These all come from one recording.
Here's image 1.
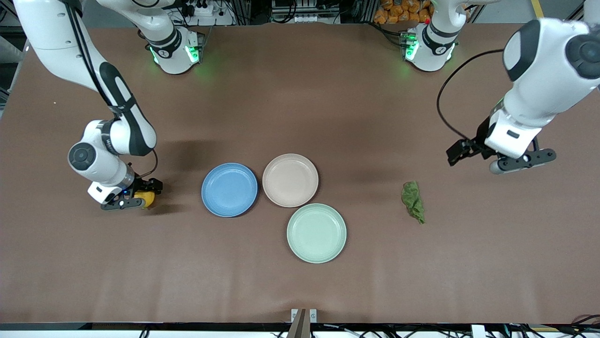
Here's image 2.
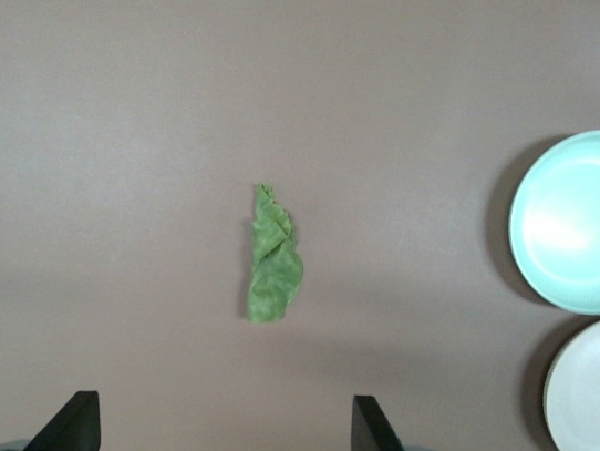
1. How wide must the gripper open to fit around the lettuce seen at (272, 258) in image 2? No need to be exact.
5 centimetres
